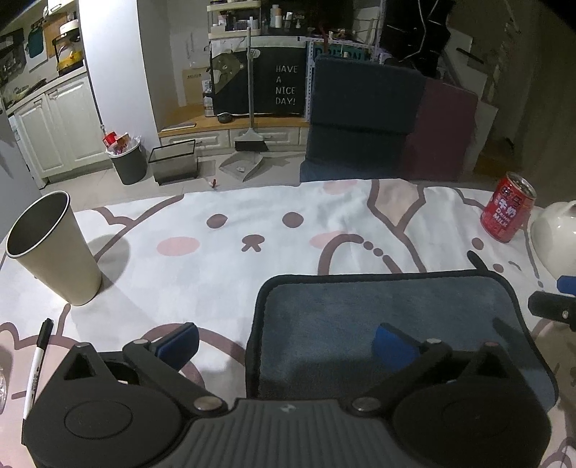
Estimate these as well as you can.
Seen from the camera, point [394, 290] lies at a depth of 24.4cm.
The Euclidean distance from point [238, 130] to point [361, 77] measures 112.7cm.
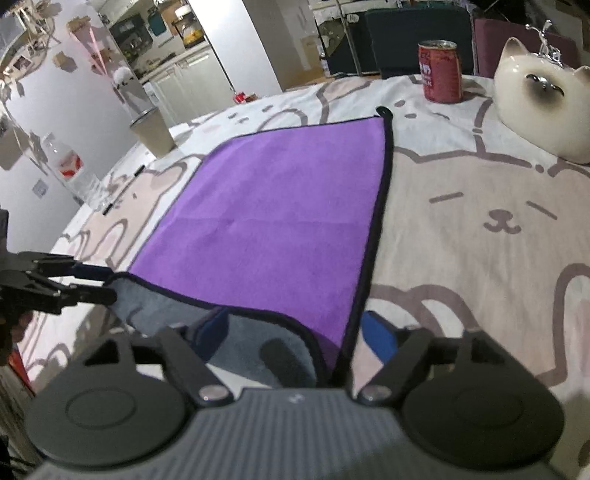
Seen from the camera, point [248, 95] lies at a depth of 201.5cm.
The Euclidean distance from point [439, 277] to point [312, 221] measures 12.3cm.
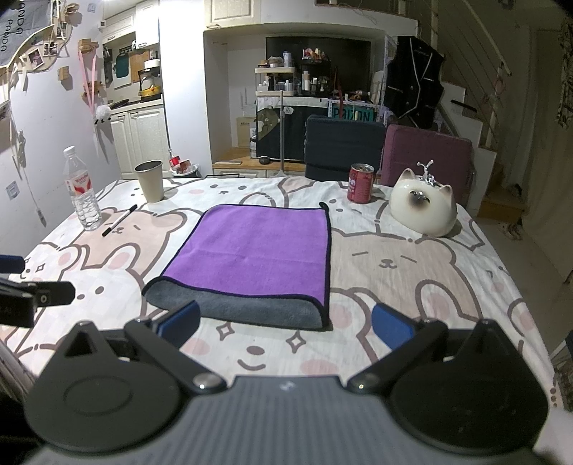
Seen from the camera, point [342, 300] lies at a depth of 40.7cm.
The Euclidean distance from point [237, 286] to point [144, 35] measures 255.8cm.
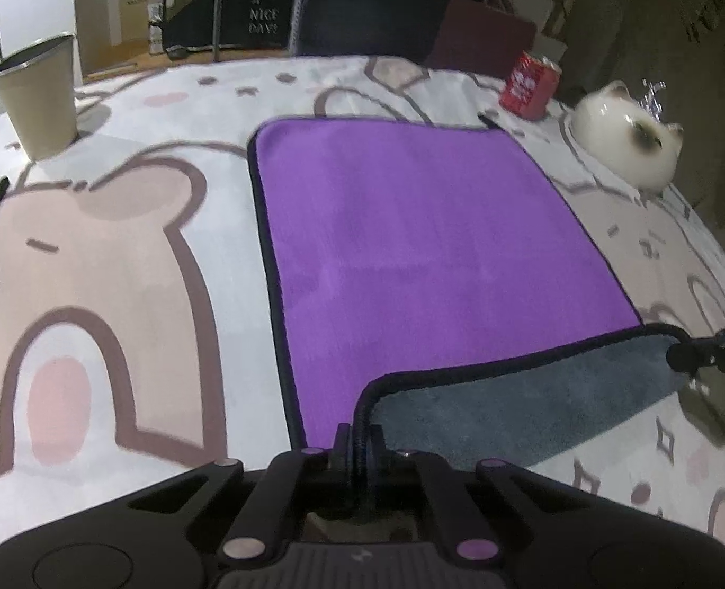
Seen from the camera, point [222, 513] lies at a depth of 7.3cm.
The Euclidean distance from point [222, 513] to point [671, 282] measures 46.3cm.
